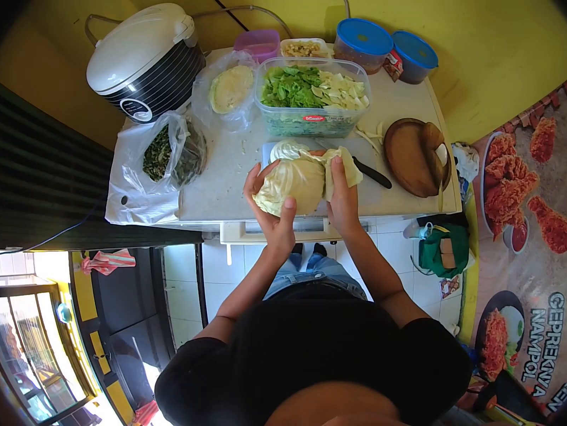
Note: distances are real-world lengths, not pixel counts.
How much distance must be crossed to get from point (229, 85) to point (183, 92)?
10.8 cm

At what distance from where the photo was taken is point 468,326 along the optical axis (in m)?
1.037

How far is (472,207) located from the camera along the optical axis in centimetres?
116.6

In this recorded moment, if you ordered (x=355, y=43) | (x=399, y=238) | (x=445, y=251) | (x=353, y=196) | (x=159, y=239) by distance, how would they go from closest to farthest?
1. (x=353, y=196)
2. (x=355, y=43)
3. (x=159, y=239)
4. (x=445, y=251)
5. (x=399, y=238)

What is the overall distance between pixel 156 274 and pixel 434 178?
150.9cm

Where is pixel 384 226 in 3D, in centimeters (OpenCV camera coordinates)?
(66.6, 8.8, 132.9)

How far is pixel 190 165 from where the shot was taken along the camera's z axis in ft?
1.354

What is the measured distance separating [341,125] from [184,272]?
4.479 ft

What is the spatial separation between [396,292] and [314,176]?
294mm

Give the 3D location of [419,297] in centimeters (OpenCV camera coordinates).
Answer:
(97.6, 61.5, 127.1)

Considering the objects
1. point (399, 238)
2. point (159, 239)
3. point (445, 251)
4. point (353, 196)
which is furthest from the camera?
point (399, 238)

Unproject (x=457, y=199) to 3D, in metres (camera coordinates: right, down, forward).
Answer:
(0.446, -0.034, 0.429)

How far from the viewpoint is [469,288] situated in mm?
1143

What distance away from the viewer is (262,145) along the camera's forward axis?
0.450 metres

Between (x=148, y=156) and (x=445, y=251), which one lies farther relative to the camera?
(x=445, y=251)

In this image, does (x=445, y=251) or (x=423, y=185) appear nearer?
(x=423, y=185)

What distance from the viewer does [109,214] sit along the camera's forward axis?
435 millimetres

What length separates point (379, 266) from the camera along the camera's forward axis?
35.1 centimetres

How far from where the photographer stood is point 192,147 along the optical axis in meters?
0.421

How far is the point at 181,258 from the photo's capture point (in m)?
1.342

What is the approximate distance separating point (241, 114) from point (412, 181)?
0.406 metres

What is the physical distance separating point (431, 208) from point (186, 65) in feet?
2.081
